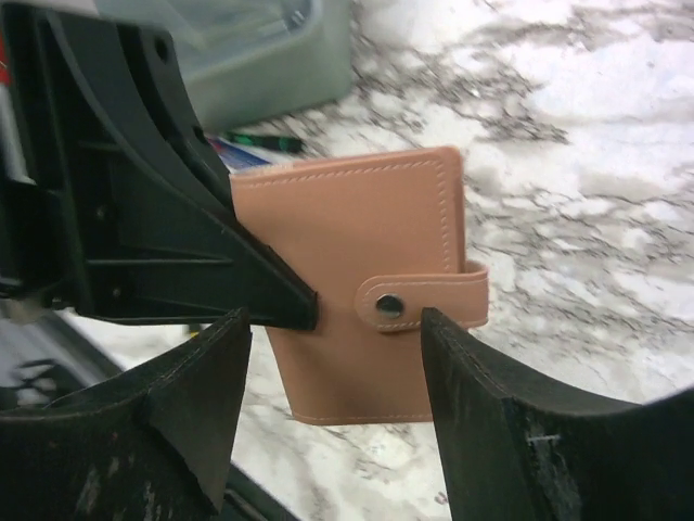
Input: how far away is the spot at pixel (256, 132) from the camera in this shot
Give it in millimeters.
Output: 459 mm.
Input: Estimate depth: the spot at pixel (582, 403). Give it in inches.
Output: 2.6 in.
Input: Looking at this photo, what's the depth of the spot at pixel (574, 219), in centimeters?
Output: 32.2 cm.
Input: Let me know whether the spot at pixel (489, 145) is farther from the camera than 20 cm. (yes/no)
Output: Yes.
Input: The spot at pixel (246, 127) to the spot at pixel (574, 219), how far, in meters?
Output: 0.339 m.
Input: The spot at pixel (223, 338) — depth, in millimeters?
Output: 121 mm.
